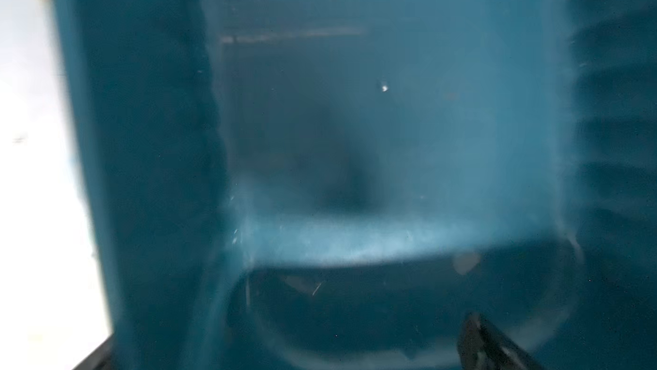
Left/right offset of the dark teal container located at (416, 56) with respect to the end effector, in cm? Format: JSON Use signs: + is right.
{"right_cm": 4.7}

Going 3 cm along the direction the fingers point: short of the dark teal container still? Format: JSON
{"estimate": true}

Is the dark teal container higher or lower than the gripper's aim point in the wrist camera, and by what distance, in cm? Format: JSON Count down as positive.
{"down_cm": -5.9}

